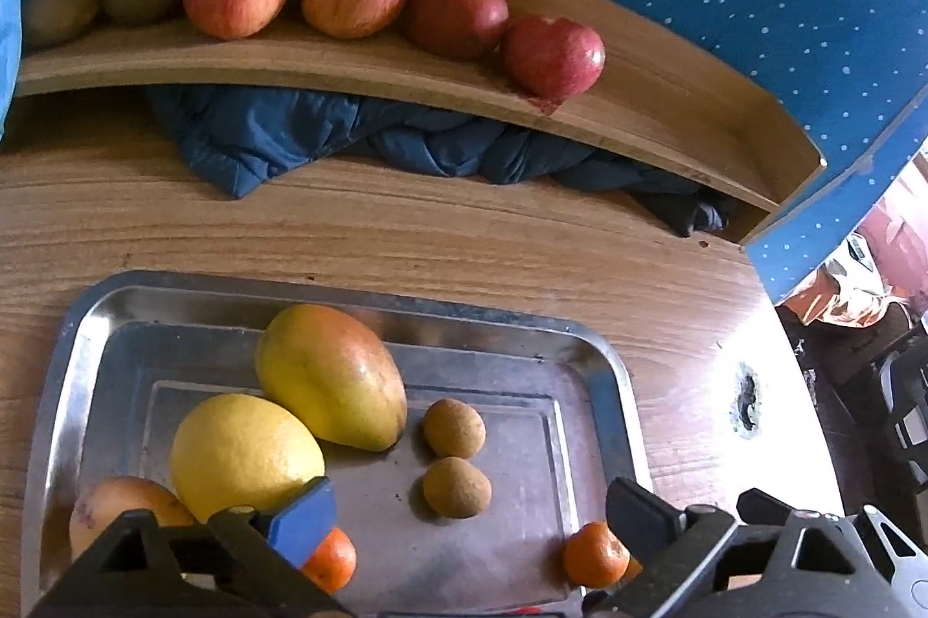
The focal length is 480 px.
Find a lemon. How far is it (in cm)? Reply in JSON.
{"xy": [238, 451], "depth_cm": 14.6}
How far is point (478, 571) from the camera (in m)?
0.21
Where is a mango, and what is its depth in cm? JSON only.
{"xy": [321, 364], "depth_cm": 17.5}
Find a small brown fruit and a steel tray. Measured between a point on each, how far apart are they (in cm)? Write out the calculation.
Small brown fruit: pixel (458, 489), depth: about 20.1 cm
Steel tray: pixel (148, 343), depth: about 19.4 cm
Difference in the image plane: about 16.3 cm
Depth difference = 20.1 - 19.4 = 0.7 cm
Straight-line distance = sqrt(difference in the image plane^2 + depth difference^2) = sqrt(16.3^2 + 0.7^2) = 16.3 cm
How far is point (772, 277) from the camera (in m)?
0.58
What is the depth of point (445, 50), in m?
0.27
